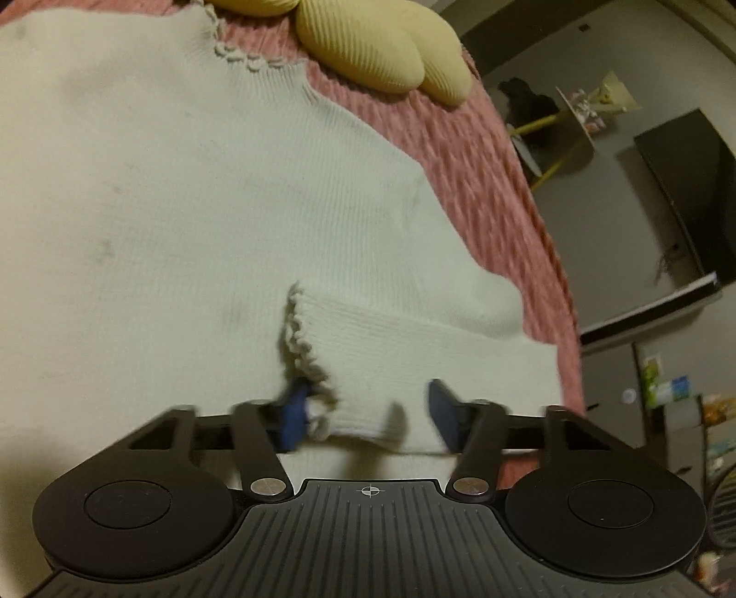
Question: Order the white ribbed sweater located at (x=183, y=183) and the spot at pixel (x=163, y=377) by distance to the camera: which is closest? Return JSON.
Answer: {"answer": "spot at pixel (x=163, y=377)"}

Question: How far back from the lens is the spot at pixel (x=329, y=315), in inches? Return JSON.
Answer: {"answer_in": 6.7}

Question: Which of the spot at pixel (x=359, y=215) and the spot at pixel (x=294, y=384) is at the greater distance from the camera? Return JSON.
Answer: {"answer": "spot at pixel (x=359, y=215)"}

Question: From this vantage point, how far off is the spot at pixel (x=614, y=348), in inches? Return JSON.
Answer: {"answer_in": 43.7}

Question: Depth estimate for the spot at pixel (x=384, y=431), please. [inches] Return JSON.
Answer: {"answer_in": 6.4}

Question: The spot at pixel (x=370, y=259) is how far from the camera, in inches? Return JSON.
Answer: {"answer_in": 8.2}

